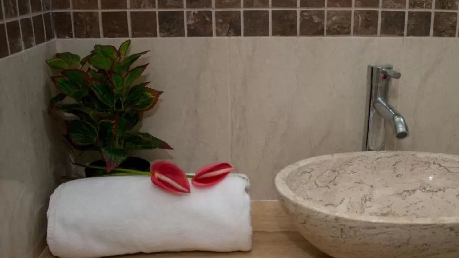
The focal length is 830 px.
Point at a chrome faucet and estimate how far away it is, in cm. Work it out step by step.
Position in the image: (381, 108)
Edges: (381, 64), (382, 150)
Span in pixels = sqrt((382 - 381)**2 + (150 - 64)**2) = 86 px
Actual span ~ 16.0 cm
Distance from the camera = focal length * actual span / span in pixels = 830 * 16.0 / 86 = 154.4 cm
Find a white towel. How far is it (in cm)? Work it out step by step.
Position in the image: (146, 218)
Edges: (49, 220), (249, 216)
Span in pixels = sqrt((249 - 49)**2 + (220 - 216)**2) = 200 px
Actual span ~ 33.5 cm
Distance from the camera = focal length * actual span / span in pixels = 830 * 33.5 / 200 = 139.0 cm
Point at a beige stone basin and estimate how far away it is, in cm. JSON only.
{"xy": [404, 207], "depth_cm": 152.9}
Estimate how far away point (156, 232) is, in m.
1.393
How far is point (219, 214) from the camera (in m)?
1.403
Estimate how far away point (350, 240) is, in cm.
128.1
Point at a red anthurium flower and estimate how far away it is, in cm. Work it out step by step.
Position in the image: (211, 174)
Edges: (191, 182), (233, 166)
Span in pixels = sqrt((233 - 191)**2 + (182 - 166)**2) = 45 px
Actual span ~ 7.6 cm
Distance from the camera = focal length * actual span / span in pixels = 830 * 7.6 / 45 = 140.2 cm
